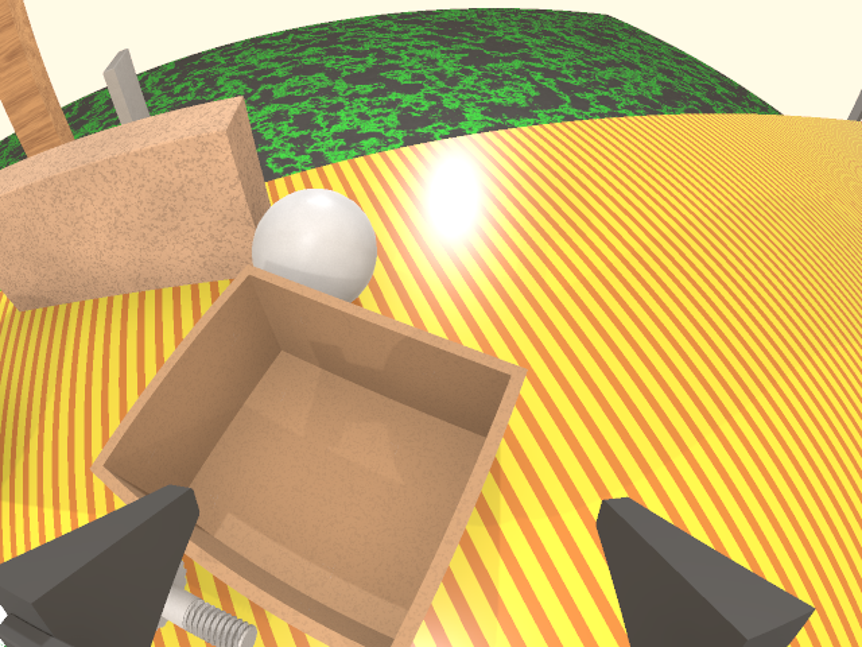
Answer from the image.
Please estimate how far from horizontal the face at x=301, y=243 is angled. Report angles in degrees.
39 degrees
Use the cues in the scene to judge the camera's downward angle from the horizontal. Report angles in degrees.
53 degrees
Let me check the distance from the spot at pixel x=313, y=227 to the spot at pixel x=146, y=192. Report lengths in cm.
10.2 centimeters
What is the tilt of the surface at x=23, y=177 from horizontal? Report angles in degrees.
0 degrees
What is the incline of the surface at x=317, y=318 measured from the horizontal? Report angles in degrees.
90 degrees
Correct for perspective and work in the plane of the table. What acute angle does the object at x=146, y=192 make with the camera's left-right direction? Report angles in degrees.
8 degrees
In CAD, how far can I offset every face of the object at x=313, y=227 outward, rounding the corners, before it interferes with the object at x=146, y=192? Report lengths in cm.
0.6 centimeters
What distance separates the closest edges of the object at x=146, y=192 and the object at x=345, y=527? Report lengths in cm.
5.4 centimeters
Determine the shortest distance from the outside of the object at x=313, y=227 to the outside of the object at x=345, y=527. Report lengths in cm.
0.8 centimeters
